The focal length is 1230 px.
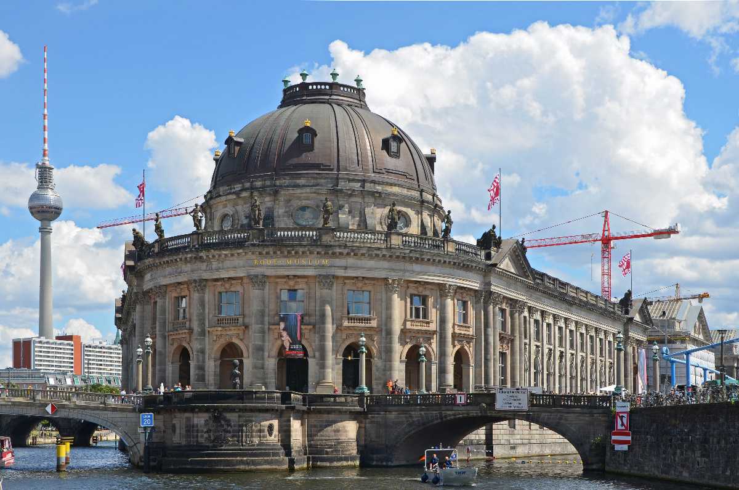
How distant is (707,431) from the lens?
63812mm

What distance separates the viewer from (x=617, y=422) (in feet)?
246

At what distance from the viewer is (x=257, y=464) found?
248 ft

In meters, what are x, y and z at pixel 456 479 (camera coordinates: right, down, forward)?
(4.94, 13.41, 70.19)

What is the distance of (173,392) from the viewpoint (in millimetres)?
78812

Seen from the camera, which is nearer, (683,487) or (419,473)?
(683,487)

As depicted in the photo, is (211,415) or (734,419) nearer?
(734,419)

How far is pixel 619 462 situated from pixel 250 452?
22.8 meters

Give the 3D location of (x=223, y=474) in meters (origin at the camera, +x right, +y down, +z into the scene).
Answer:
(-8.83, 13.83, 74.19)

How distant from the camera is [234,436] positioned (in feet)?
250

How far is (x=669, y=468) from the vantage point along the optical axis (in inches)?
2707

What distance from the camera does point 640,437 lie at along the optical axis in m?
73.6

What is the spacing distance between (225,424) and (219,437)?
836mm

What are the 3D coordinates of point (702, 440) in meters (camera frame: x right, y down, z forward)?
(17.56, 10.30, 64.81)

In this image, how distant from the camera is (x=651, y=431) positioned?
71.4m

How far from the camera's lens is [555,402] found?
262 feet

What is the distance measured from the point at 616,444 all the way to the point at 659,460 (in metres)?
5.66

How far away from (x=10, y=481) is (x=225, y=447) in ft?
43.3

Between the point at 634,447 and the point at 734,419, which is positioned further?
the point at 634,447

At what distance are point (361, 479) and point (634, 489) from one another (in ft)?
54.1

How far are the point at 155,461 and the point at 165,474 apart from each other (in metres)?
3.65
